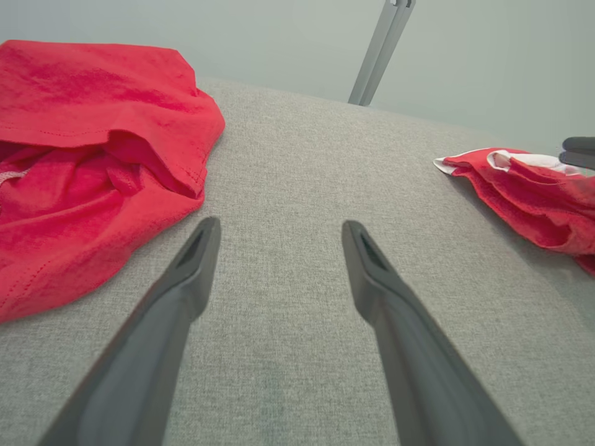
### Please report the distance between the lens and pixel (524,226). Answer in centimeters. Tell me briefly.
Looking through the camera, pixel (524,226) is about 26.6 centimeters away.

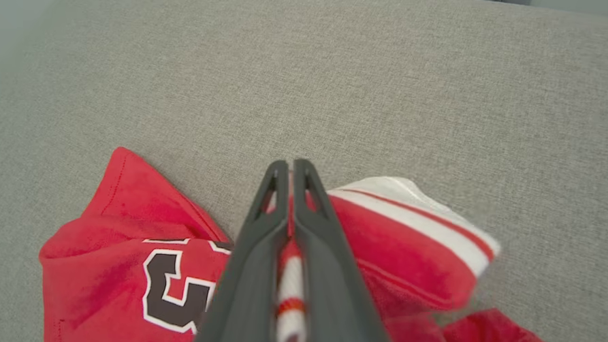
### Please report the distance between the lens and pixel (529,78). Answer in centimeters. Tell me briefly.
Looking through the camera, pixel (529,78) is about 23.7 centimeters away.

